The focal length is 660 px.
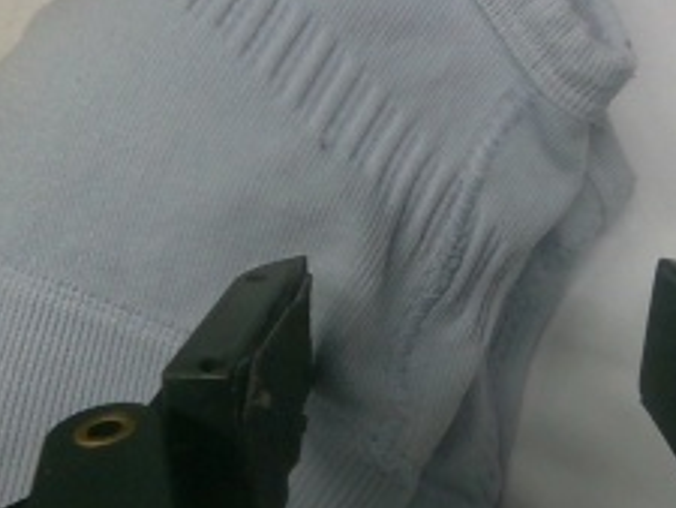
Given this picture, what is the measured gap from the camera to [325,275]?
0.399 ft

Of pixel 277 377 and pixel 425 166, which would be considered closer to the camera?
pixel 277 377

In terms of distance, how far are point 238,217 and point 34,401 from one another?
2.08 inches

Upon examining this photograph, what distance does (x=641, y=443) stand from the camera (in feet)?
0.431

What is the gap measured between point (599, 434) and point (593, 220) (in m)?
0.055

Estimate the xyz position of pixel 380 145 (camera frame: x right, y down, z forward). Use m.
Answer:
(0.010, -0.023, 0.142)

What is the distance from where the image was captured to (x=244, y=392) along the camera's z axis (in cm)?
7.1

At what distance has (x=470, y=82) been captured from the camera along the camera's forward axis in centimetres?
14.5

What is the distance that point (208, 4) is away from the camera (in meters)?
0.149

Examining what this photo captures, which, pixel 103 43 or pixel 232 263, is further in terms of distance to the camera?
pixel 103 43

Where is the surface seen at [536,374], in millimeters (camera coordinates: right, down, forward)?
(45, 28, 145)

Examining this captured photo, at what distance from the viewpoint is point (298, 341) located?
9.1 cm

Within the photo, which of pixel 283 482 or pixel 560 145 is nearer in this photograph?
pixel 283 482

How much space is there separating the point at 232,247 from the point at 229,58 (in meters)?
0.045

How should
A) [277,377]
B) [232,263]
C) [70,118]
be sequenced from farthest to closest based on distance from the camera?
[70,118]
[232,263]
[277,377]

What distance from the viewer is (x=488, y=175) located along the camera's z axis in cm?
14.2

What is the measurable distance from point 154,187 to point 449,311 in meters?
0.067

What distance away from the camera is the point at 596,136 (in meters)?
0.158

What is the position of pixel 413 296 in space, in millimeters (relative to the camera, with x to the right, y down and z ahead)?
(16, 9, 140)

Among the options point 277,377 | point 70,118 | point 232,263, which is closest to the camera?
point 277,377

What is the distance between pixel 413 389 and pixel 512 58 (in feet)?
0.250

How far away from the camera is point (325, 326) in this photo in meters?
0.116

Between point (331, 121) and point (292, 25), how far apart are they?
23 millimetres
